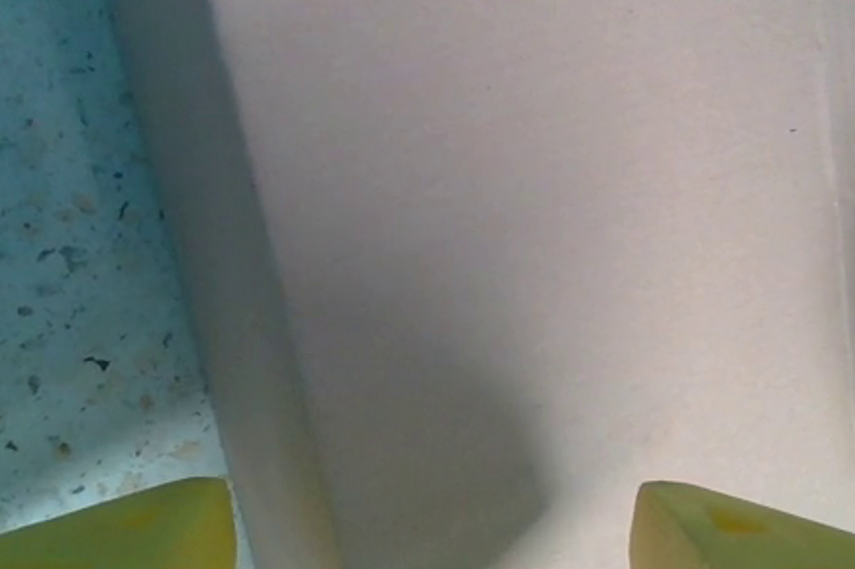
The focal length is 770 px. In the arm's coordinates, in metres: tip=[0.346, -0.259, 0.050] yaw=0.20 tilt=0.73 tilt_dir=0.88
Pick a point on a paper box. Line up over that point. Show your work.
Paper box: pixel (536, 103)
Going straight down, the gripper lands at: (431, 518)
Gap right in the image ≈ 0.013 m
Gap up in the image ≈ 0.050 m
Image right, in the arm's axes = (cos(yaw), sin(yaw)) = (cos(0.20), sin(0.20)) = (0.980, 0.199)
Image up, in the arm's axes = (-sin(yaw), cos(yaw)) = (-0.199, 0.980)
Move = gap right · image right + gap up · image up = 0.013 · (0.980, 0.199) + 0.050 · (-0.199, 0.980) = (0.003, 0.052) m
New position = tip + move = (0.346, -0.259) + (0.003, 0.052) = (0.349, -0.207) m
Distance to move = √(0.003² + 0.052²) = 0.052 m
Already lined up (within 0.02 m)? 0.052 ≥ 0.02, so no
